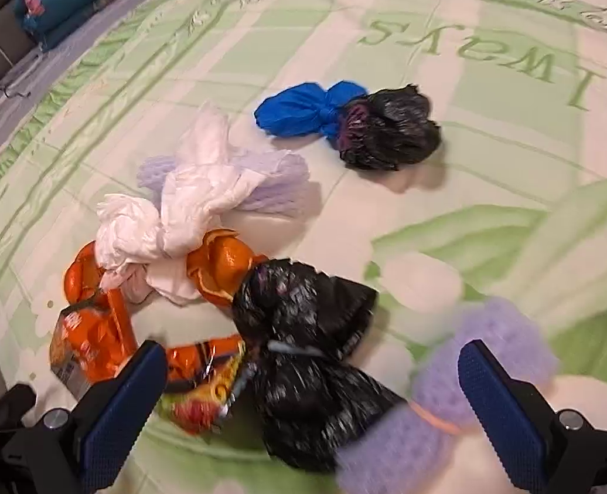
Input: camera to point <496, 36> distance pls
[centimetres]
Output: 29.9
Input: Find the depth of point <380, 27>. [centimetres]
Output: 35.8
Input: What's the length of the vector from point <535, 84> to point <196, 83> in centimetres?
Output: 39.8
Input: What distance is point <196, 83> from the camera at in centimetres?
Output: 42.6
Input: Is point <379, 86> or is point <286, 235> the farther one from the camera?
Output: point <379, 86>
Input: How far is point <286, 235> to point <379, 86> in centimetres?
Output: 17.3
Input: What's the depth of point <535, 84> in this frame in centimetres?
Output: 25.7
